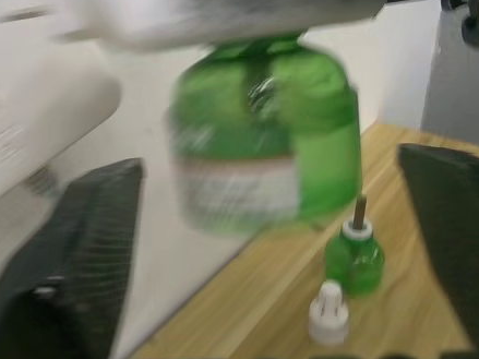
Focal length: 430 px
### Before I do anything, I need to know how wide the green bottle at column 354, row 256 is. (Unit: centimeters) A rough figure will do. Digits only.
5

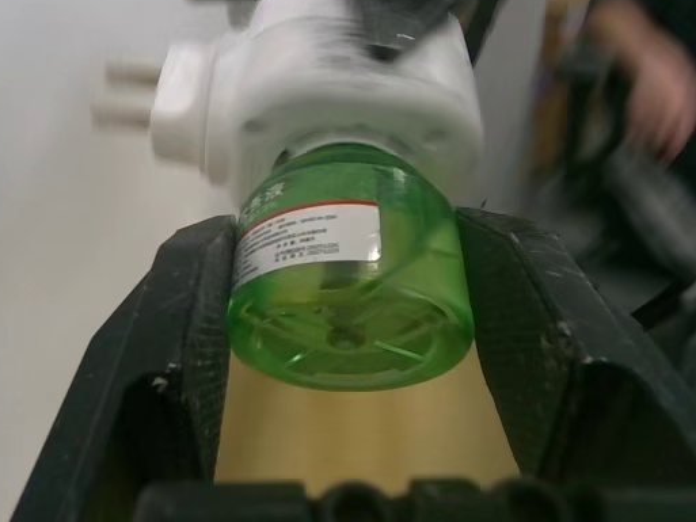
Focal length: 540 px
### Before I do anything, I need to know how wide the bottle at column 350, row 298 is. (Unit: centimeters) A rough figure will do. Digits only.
4

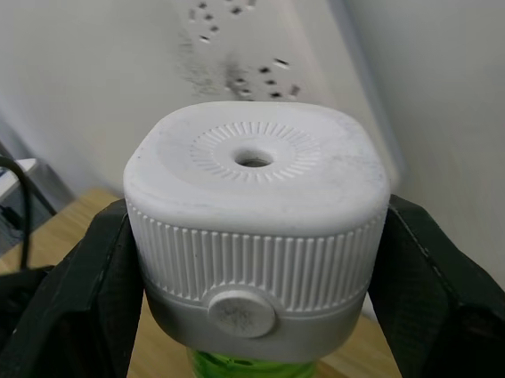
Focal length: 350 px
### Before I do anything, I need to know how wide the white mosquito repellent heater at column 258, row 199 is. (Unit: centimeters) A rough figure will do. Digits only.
5

